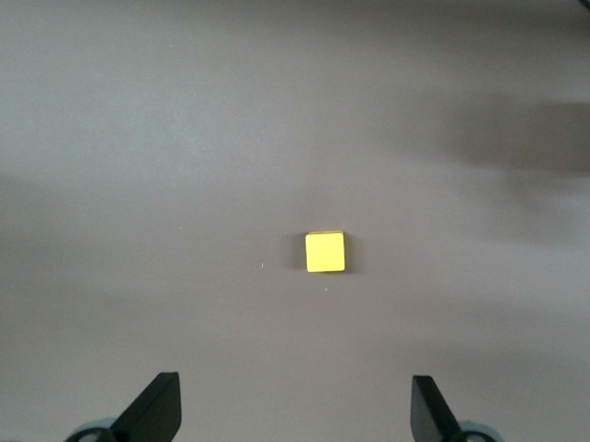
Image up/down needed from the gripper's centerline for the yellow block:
Up
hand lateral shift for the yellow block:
Right 0.013 metres
